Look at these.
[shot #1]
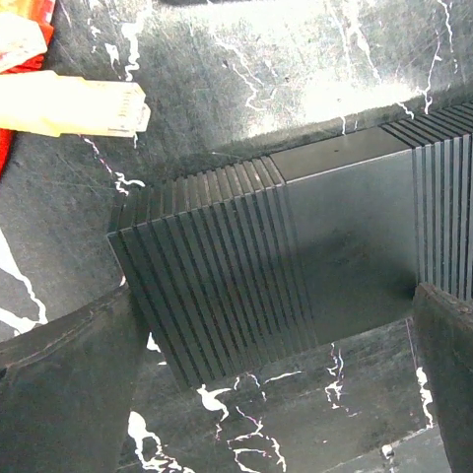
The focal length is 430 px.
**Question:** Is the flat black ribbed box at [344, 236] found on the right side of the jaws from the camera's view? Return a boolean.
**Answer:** True

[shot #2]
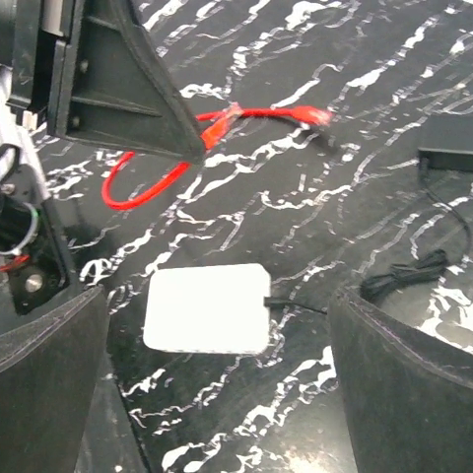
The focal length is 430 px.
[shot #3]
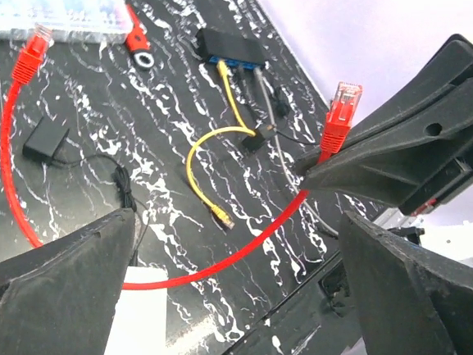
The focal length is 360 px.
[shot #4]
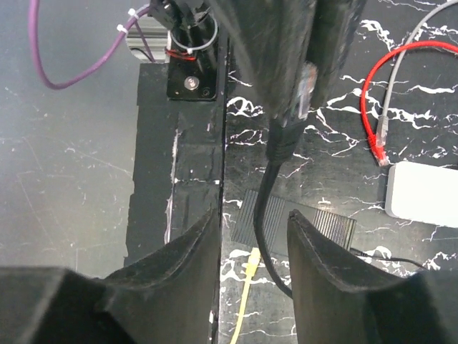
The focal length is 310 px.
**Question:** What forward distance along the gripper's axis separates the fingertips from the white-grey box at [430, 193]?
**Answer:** 0.142m.

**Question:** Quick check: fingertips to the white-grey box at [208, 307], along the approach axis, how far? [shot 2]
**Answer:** 0.101m.

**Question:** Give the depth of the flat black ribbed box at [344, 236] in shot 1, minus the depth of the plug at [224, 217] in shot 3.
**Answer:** -0.408m.

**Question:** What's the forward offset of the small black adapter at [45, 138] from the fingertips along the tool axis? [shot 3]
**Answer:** 0.227m.

